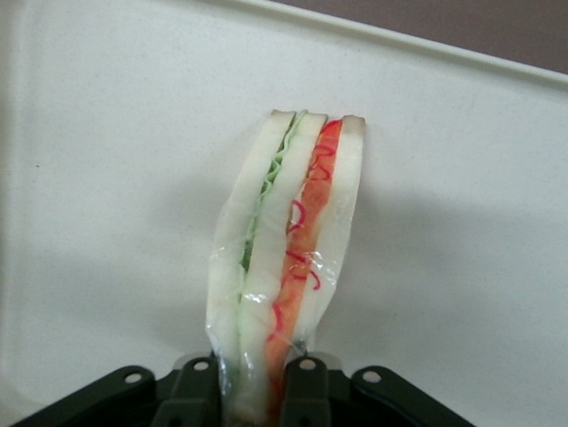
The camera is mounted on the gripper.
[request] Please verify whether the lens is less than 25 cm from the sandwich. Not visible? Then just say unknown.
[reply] Yes
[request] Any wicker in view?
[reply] No
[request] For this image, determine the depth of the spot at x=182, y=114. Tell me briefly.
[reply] Close to 19.2 cm.
